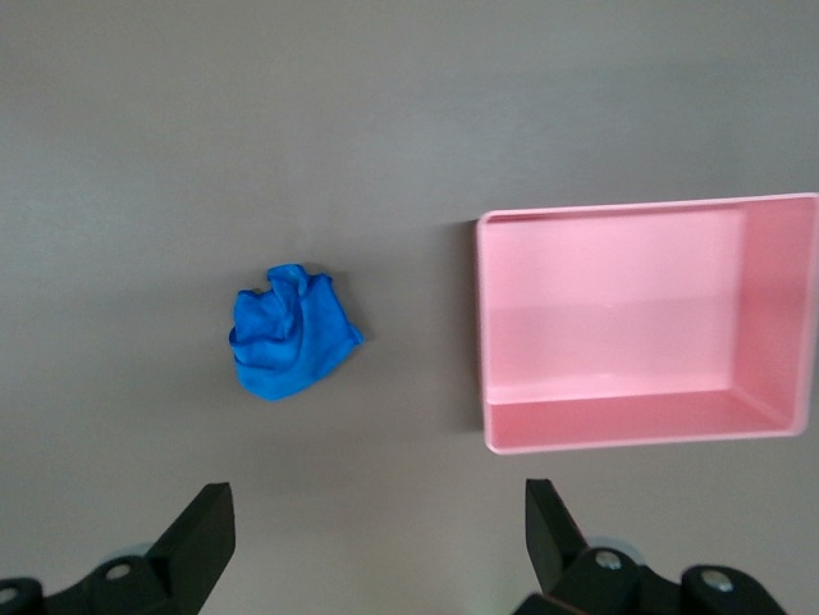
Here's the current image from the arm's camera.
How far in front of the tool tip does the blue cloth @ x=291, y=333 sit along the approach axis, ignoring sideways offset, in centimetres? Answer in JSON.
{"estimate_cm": 38.8}

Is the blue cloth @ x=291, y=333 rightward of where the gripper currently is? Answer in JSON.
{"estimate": false}

